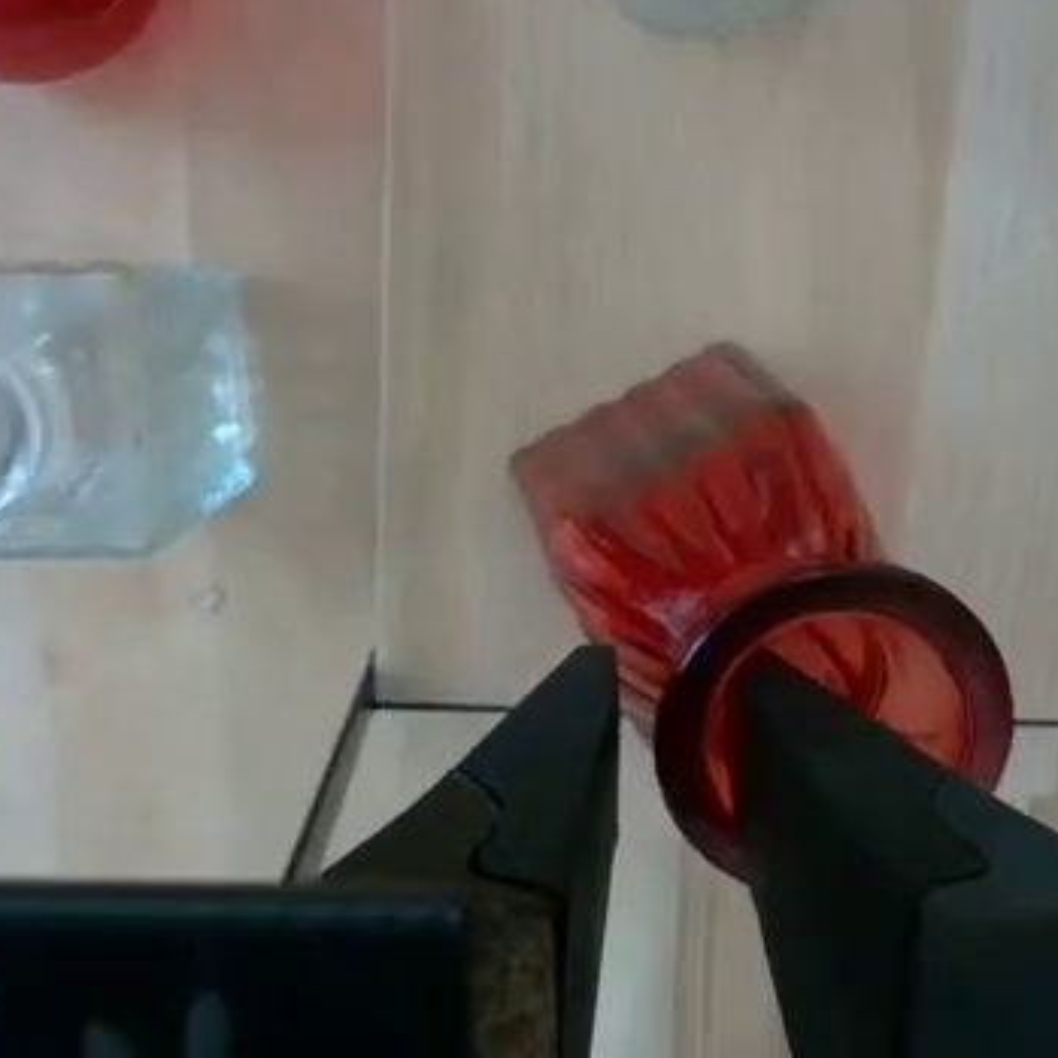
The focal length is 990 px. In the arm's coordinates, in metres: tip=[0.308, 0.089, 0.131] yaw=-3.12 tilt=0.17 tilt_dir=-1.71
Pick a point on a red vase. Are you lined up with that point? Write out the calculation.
Red vase: at (686, 486)
Spot straight below the gripper: (685, 692)
Gap right in the picture ≈ 0.003 m
Gap up in the picture ≈ 0.018 m
Picture right, in the arm's axes = (cos(yaw), sin(yaw)) = (cos(-3.12), sin(-3.12)) = (-1.000, -0.022)
Picture up, in the arm's axes = (-sin(yaw), cos(yaw)) = (0.022, -1.000)
Move = gap right × picture right + gap up × picture up = 0.003 × (-1.000, -0.022) + 0.018 × (0.022, -1.000) = (-0.003, -0.018) m
Target = tip + move = (0.308, 0.089) + (-0.003, -0.018) = (0.305, 0.071) m
Distance to move = √((-0.003)² + (-0.018)²) = 0.018 m
Lined up (within 0.02 m)? 0.018 < 0.02, so yes
